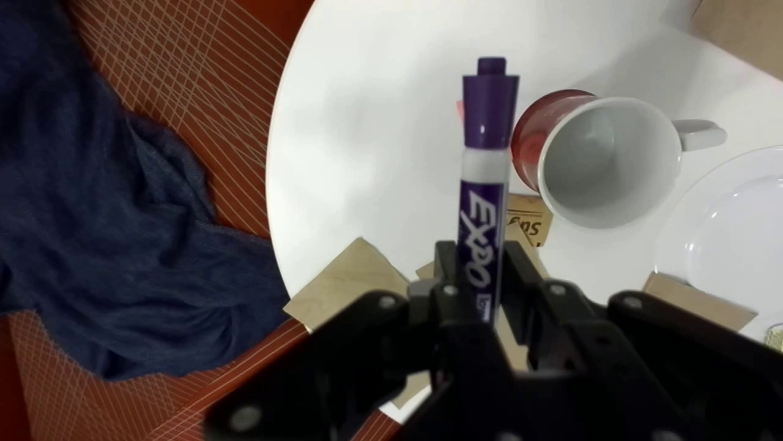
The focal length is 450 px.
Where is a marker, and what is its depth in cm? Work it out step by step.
Pixel: (487, 122)
Edge pixels: (460, 189), (507, 191)
Size in the image = sqrt((507 - 460)^2 + (191 - 189)^2) = 47 px
Physical size: about 1.5 cm
Depth = focal length * physical size / size in the image = 450 * 1.5 / 47 = 14.4 cm
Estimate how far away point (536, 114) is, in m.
0.357
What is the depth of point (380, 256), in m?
0.425
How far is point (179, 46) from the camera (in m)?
0.598
